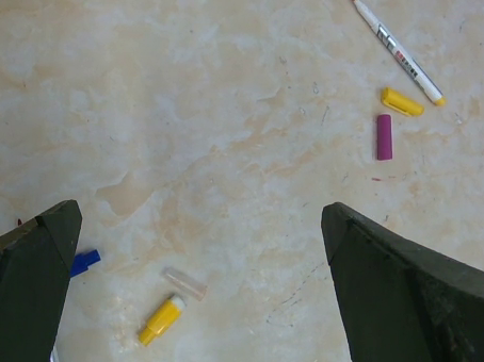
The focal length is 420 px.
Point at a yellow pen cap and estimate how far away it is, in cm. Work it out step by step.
Location: (393, 100)
Edge pixels: (381, 93), (422, 113)
Size in pixels = sqrt((422 - 381)^2 + (113 - 93)^2) = 46 px
Actual size: about 4.3 cm
Depth = focal length * actual size / size in pixels = 420 * 4.3 / 46 = 39.3 cm
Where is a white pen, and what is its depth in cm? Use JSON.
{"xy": [399, 52], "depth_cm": 38.8}
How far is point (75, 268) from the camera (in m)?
0.29
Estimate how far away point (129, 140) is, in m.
0.32
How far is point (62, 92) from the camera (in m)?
0.31
